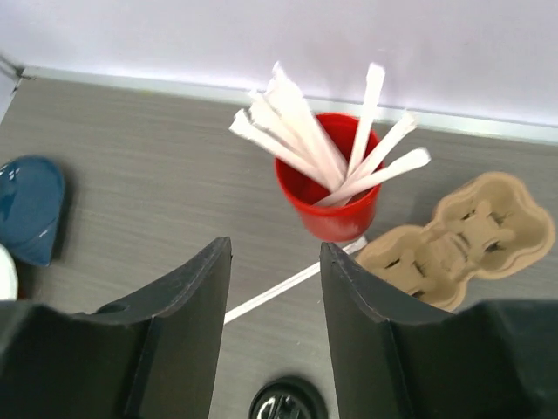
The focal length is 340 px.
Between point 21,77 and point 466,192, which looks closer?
point 466,192

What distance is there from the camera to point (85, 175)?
58.0cm

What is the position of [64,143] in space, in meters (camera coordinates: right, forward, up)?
(-0.390, 0.611, 0.118)

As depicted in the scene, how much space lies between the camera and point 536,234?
358 mm

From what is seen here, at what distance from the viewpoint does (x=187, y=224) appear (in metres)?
0.514

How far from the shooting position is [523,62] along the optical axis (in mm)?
375

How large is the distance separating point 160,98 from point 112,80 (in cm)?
12.0

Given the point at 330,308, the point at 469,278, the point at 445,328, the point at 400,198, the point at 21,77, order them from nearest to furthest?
the point at 445,328, the point at 330,308, the point at 469,278, the point at 400,198, the point at 21,77

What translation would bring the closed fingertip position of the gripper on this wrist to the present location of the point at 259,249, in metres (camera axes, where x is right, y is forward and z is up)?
(-0.027, 0.331, -0.038)

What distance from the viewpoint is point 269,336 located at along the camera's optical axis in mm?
445

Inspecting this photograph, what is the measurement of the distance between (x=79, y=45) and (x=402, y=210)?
0.594m

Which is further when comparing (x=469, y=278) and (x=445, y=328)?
(x=469, y=278)

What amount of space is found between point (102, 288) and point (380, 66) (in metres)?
0.509

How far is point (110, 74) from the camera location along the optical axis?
63.7 centimetres

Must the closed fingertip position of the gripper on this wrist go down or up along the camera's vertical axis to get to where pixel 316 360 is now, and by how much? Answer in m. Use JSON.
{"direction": "down", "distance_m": 0.171}

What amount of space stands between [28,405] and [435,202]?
47.3 centimetres

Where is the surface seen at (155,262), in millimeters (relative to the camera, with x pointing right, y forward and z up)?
(-186, 508, -79)

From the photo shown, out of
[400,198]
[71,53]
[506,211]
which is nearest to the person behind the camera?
[506,211]

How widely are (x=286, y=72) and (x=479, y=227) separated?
13.26 inches

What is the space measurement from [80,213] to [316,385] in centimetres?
45.3

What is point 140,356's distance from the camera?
0.054m

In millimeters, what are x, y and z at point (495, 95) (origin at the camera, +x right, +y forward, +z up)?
(277, 434, 146)

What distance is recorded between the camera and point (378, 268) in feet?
1.356

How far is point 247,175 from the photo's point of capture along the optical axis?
516 mm

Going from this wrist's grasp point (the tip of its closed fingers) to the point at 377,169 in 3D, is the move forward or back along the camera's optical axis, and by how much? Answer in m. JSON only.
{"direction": "forward", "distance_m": 0.175}

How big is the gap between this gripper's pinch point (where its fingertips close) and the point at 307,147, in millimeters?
204
